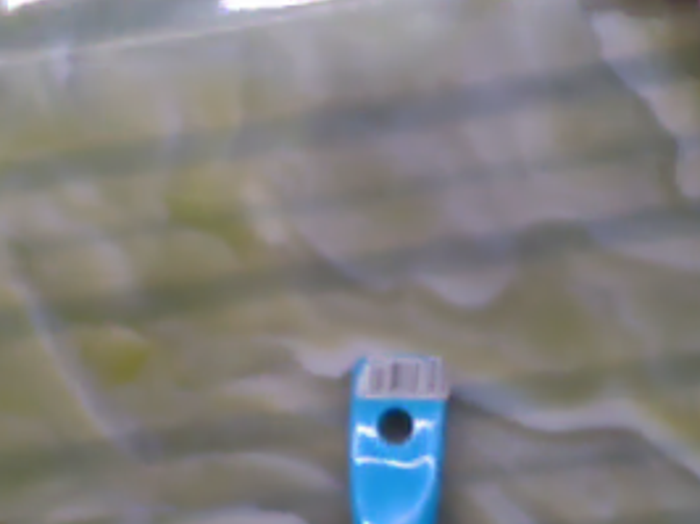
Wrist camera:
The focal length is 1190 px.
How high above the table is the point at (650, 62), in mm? 0 millimeters
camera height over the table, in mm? 320 millimeters
